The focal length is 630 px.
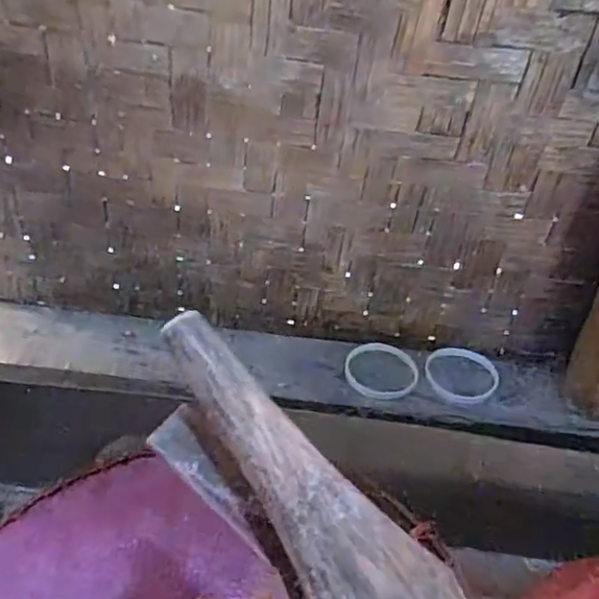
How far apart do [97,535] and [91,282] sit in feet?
1.322

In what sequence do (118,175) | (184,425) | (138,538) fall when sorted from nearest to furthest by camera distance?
(184,425), (138,538), (118,175)

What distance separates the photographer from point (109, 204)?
0.719 m

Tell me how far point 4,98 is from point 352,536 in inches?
23.11

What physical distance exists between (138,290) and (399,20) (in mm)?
456

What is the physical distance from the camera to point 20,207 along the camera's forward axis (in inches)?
29.11

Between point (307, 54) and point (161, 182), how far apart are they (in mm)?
219

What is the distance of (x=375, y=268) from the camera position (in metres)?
0.745

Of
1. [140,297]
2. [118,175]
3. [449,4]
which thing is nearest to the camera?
[449,4]

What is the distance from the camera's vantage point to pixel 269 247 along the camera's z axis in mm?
743

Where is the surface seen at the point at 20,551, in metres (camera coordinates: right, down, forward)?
(-0.203, 0.184, 0.459)

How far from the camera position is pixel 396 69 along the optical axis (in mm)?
571

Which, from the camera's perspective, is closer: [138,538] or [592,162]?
[138,538]

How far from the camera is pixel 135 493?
1.645 ft

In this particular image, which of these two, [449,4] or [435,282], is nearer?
[449,4]

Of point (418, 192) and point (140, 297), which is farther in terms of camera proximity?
point (140, 297)

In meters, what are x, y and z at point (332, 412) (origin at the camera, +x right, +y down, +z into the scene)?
(0.038, 0.131, 0.729)

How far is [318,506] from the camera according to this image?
0.866ft

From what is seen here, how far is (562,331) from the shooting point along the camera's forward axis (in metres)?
0.777

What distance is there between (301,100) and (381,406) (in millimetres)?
352

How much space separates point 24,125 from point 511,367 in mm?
636

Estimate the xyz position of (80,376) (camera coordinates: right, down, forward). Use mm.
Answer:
(-263, 92, 759)

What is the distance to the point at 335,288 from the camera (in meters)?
0.774
